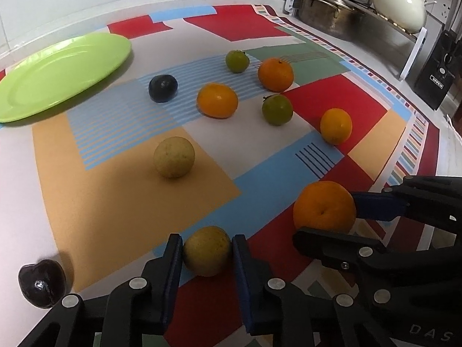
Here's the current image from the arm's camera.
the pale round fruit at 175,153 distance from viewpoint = 14.3 centimeters
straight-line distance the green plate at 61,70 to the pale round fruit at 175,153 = 24.3 centimeters
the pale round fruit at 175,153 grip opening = 2.7 centimeters
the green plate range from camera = 23.8 centimeters
